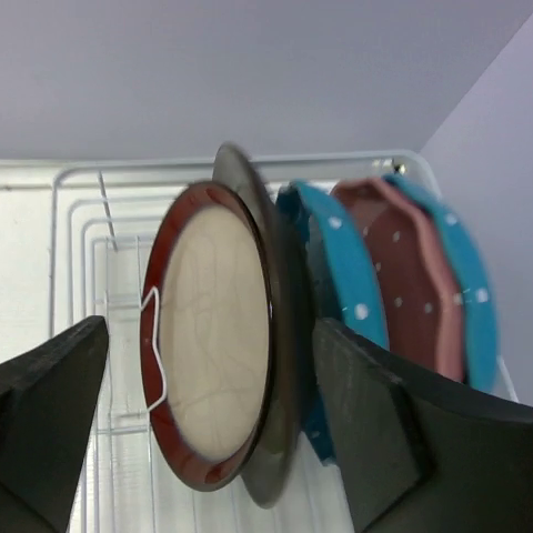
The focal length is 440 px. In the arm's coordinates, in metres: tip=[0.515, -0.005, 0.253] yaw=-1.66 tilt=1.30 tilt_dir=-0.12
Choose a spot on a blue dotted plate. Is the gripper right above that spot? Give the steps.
Blue dotted plate: at (462, 254)
Spot straight below the gripper: (185, 401)
Gap right in the image ~ 0.144 m
Gap up in the image ~ 0.062 m
Image right, in the arm's axes = (cos(yaw), sin(yaw)) = (cos(-1.66), sin(-1.66)) = (-0.089, -0.996)
Image up, in the arm's axes = (-sin(yaw), cos(yaw)) = (0.996, -0.089)
Move = gap right * image right + gap up * image up = 0.144 * (-0.089, -0.996) + 0.062 * (0.996, -0.089) = (0.049, -0.149) m
Goal = tip + move = (0.515, -0.005) + (0.049, -0.149) = (0.564, -0.154) m
Length of the move = sqrt(0.049**2 + (-0.149)**2) = 0.157 m
Lined up (within 0.02 m)? 0.157 >= 0.02, so no
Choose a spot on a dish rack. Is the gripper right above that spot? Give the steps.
Dish rack: at (109, 205)
Spot straight below the gripper: (185, 401)
Gap right in the image ~ -0.081 m
Gap up in the image ~ 0.205 m
Image right, in the arm's axes = (cos(yaw), sin(yaw)) = (cos(-1.66), sin(-1.66)) = (-0.089, -0.996)
Image up, in the arm's axes = (-sin(yaw), cos(yaw)) = (0.996, -0.089)
Move = gap right * image right + gap up * image up = -0.081 * (-0.089, -0.996) + 0.205 * (0.996, -0.089) = (0.211, 0.062) m
Goal = tip + move = (0.515, -0.005) + (0.211, 0.062) = (0.726, 0.057) m
Length of the move = sqrt(0.211**2 + 0.062**2) = 0.220 m
Lined up (within 0.02 m)? 0.220 >= 0.02, so no
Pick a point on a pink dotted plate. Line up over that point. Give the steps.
Pink dotted plate: at (420, 291)
Spot straight below the gripper: (185, 401)
Gap right in the image ~ 0.123 m
Gap up in the image ~ 0.044 m
Image right, in the arm's axes = (cos(yaw), sin(yaw)) = (cos(-1.66), sin(-1.66)) = (-0.089, -0.996)
Image up, in the arm's axes = (-sin(yaw), cos(yaw)) = (0.996, -0.089)
Move = gap right * image right + gap up * image up = 0.123 * (-0.089, -0.996) + 0.044 * (0.996, -0.089) = (0.033, -0.126) m
Goal = tip + move = (0.515, -0.005) + (0.033, -0.126) = (0.548, -0.131) m
Length of the move = sqrt(0.033**2 + (-0.126)**2) = 0.130 m
Lined up before the move (within 0.02 m)? 0.130 >= 0.02, so no
